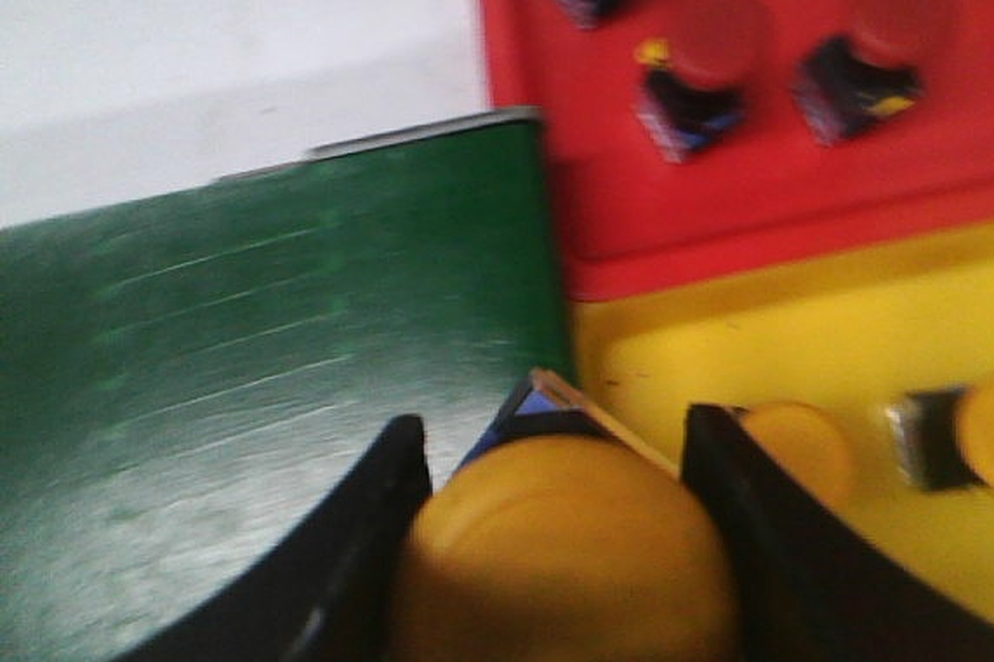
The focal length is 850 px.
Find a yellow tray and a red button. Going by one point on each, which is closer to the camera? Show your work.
Yellow tray: at (840, 332), depth: about 33.5 cm
Red button: at (906, 4), depth: about 28.9 cm
Compare the depths: 28.9 < 33.5
Answer: red button
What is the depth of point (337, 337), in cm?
27.6
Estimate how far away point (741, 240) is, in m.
0.315
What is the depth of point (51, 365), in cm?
27.7
